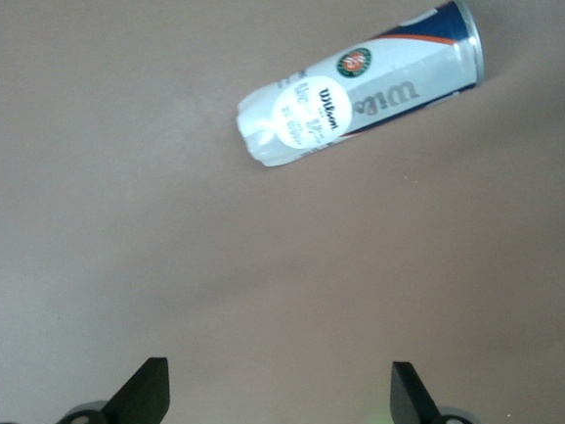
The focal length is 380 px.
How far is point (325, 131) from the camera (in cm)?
33.8
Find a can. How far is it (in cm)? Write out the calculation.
Pixel: (419, 64)
Opposite edges: (246, 143), (478, 36)
Size in the image = sqrt((478 - 246)**2 + (143 - 36)**2) = 255 px
Actual size ~ 20.9 cm
Depth = focal length * actual size / size in the image = 380 * 20.9 / 255 = 31.1 cm
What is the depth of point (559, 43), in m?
0.340
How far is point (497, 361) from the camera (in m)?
0.490
